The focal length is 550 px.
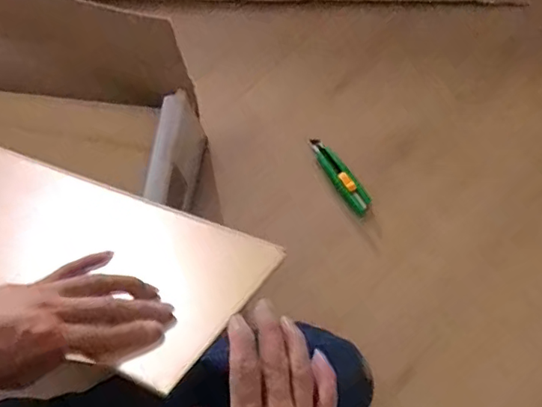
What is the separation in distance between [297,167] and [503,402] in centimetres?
48.3

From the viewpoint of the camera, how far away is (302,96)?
1.027 metres

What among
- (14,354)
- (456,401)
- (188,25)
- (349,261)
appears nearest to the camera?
(14,354)

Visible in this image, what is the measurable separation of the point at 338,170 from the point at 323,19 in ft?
1.230

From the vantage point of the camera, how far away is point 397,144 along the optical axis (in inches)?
38.67

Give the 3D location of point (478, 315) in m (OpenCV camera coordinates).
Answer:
(0.328, 0.177, 0.869)

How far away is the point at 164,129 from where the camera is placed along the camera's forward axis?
2.805 ft

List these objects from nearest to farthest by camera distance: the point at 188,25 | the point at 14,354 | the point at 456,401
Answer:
the point at 14,354 < the point at 456,401 < the point at 188,25

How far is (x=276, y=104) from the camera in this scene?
40.62 inches

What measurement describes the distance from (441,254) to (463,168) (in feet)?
0.540

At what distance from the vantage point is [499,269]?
2.962 feet

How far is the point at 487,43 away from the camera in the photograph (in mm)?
1055

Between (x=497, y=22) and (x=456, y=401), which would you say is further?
(x=497, y=22)

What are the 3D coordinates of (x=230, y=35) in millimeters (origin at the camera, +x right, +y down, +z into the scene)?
(-81, -338, 1108)

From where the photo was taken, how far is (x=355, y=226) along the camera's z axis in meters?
0.915

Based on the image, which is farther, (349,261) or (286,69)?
(286,69)

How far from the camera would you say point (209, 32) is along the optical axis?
110.6cm

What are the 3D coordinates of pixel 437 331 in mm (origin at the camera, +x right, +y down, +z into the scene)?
(260, 199, 858)

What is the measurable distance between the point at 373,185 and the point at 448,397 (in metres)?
0.359

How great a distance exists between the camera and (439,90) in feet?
3.360

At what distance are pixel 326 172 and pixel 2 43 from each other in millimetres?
656

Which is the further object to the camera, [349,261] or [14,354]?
[349,261]

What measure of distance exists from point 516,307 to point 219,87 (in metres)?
0.645
